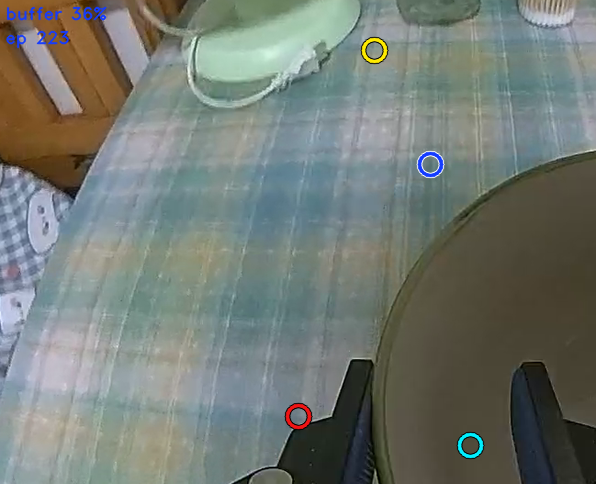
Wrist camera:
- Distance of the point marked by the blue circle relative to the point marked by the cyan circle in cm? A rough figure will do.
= 28
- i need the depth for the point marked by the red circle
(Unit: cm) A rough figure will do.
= 29
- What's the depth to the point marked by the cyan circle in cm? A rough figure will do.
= 12
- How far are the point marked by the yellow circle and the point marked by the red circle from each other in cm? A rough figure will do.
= 31
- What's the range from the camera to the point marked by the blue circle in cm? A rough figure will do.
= 37
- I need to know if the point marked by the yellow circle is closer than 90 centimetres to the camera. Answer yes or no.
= Yes.
